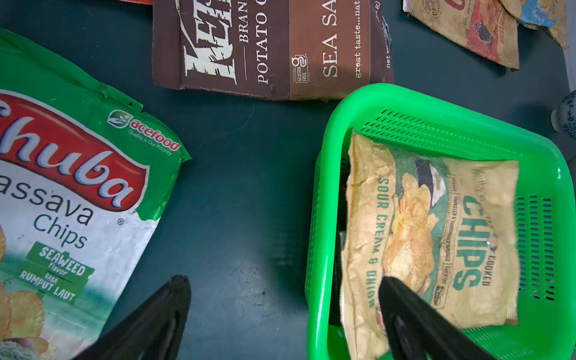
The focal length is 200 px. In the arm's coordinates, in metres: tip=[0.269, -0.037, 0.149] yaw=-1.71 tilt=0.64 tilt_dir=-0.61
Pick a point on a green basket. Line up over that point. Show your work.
Green basket: at (405, 119)
Going straight down, the gripper lands at: (245, 234)
Error right in the picture ≈ 0.152 m
Error up in the picture ≈ 0.114 m
Picture right, in the arm's axes = (cos(yaw), sin(yaw)) = (cos(-1.71), sin(-1.71)) = (-0.139, -0.990)
Picture up, in the arm's axes = (-sin(yaw), cos(yaw)) = (0.990, -0.139)
Move = error right * picture right + error up * picture up = 0.152 * (-0.139, -0.990) + 0.114 * (0.990, -0.139) = (0.092, -0.166) m
Goal = tip + move = (0.269, -0.037) + (0.092, -0.166) = (0.361, -0.203) m
Length of the move = sqrt(0.092^2 + (-0.166)^2) = 0.190 m
Lined up before the move (within 0.02 m)? 0.190 >= 0.02, so no
